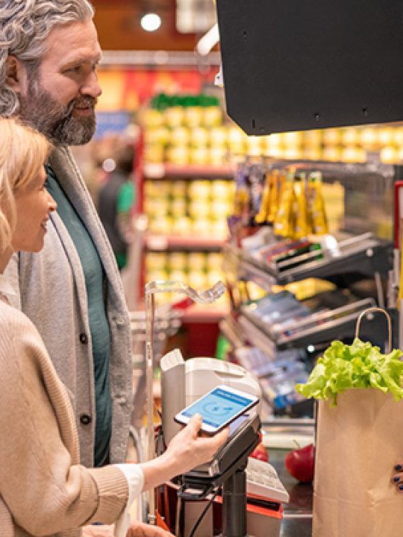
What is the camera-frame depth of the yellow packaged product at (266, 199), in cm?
421.1
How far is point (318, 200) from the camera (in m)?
3.826
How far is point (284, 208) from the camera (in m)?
3.912
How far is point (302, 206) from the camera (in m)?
3.865
